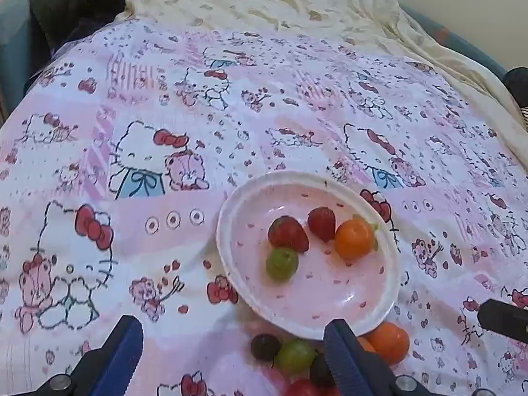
(1) From what you can see, is the green grape too wide to fit between fingers opened to 2 inches?
(A) Yes
(B) No
Solution: B
(2) To be centred horizontally in the shot, must the orange at x=354, y=238 move to the right or to the left?
(A) left
(B) right
Solution: A
